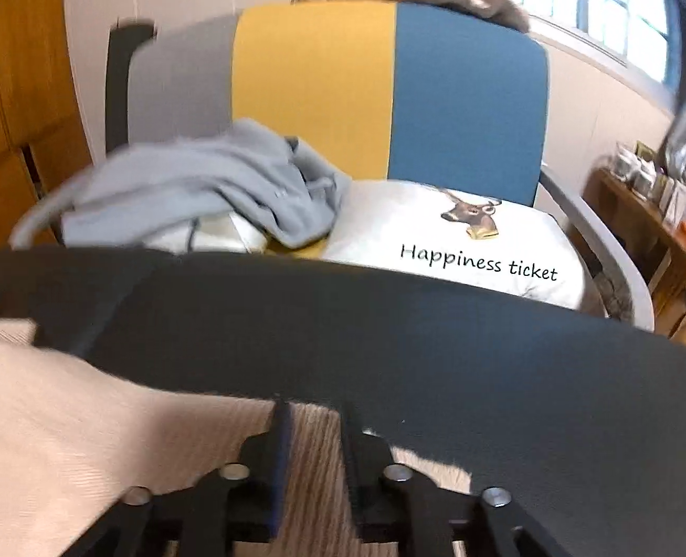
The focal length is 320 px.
1. Depth ordering question: the dark table at pixel x=471, y=355 in front of the beige knit at pixel x=67, y=429 relative to the camera? (yes/no)
No
2. Check if the white pillow at pixel x=419, y=229 is closer to camera than the spot at pixel x=363, y=364. (yes/no)
No
3. Would you say the crumpled grey garment at pixel x=209, y=188 sits under 10 in away from the camera? (yes/no)
No
4. Depth to the spot at pixel x=50, y=314, please. No need to be exact. Reply in plain English.
Looks like 9 in.
5. Based on this photo, what's the distance between the chair at pixel x=466, y=104 and the dark table at pixel x=471, y=355? No need to be exact. Reply in plain English.
About 25 in apart.
6. In this image, is the spot at pixel x=214, y=155 over 60 in away from the camera? (yes/no)
No
